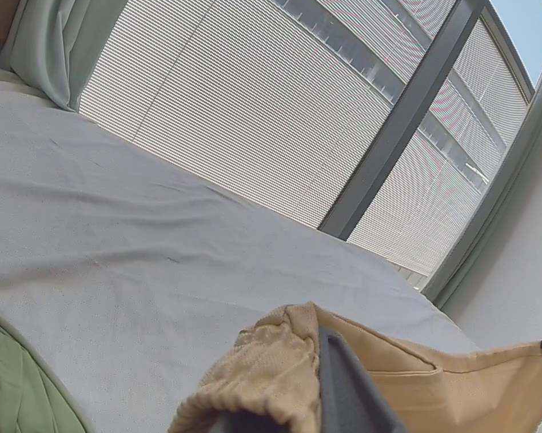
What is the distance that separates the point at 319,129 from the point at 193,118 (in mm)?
577

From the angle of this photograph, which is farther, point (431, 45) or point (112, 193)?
point (431, 45)

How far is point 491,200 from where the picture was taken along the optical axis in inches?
65.99

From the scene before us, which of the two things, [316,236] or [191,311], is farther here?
[316,236]

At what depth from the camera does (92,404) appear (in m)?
0.232

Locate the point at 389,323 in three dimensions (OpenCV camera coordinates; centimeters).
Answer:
(33.5, 31.5, 80.0)

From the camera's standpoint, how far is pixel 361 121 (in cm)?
139.4

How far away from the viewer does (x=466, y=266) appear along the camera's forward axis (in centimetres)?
178.9

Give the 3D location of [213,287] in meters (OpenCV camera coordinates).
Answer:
(-0.102, 0.125, 0.521)

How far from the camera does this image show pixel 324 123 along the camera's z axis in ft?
4.334

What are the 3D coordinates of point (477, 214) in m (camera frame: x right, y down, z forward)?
(1.377, 0.019, 1.718)

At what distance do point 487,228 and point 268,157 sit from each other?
160.2cm

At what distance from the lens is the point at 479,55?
1370 millimetres

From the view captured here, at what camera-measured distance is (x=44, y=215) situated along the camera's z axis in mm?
393

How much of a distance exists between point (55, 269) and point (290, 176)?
114.2 cm

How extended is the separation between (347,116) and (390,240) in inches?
30.97

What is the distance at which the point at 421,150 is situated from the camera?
1.474 metres

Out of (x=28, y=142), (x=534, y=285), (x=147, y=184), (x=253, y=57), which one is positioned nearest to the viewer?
(x=28, y=142)

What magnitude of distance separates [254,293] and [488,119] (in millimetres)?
1946

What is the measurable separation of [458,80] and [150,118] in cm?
162.0

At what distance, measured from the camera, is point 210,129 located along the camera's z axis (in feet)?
3.746

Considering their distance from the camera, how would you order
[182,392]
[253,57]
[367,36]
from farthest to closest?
1. [367,36]
2. [253,57]
3. [182,392]

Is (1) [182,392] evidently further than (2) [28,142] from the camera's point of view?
No
